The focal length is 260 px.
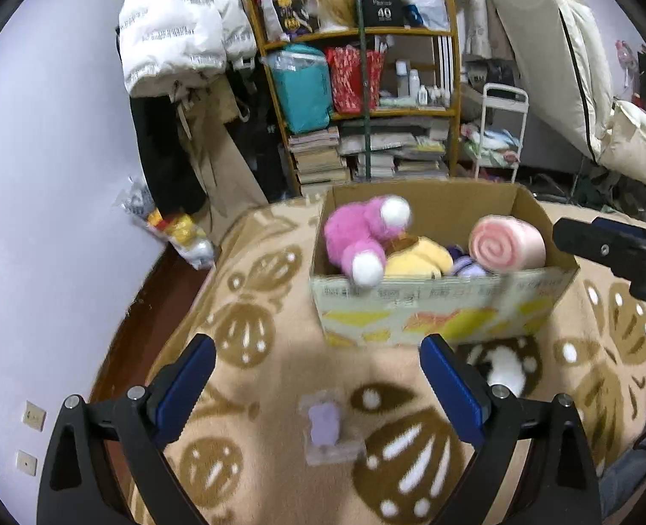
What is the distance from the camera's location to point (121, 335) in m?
0.785

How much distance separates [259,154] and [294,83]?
375mm

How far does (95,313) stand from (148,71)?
2.704 feet

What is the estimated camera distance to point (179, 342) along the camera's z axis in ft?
1.086

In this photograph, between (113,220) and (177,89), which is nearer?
(177,89)

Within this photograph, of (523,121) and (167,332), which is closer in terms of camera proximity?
(523,121)

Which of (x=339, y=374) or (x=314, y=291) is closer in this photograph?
(x=314, y=291)

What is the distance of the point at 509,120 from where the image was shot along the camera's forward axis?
83.2 cm

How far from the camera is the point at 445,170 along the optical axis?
100.9 centimetres

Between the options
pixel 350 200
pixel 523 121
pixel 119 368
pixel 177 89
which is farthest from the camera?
pixel 119 368

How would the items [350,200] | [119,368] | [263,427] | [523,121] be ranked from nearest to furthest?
[263,427], [350,200], [523,121], [119,368]

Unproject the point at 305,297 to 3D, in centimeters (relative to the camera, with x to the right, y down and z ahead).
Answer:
(-2.2, 4.5, 33.4)

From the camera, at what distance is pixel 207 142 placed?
0.813 m

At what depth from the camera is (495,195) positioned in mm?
263

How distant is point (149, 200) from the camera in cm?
78.5

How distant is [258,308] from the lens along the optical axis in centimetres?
33.9

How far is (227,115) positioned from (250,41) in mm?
295

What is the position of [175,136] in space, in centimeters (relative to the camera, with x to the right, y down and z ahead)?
(-48.4, -41.8, 69.4)

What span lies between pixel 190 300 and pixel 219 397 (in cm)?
84.5

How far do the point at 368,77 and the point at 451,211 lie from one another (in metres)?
0.731

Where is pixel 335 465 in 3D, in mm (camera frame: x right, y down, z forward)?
(13, 186, 188)

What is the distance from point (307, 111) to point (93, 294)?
102.1 centimetres

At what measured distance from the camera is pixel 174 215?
2.807 ft
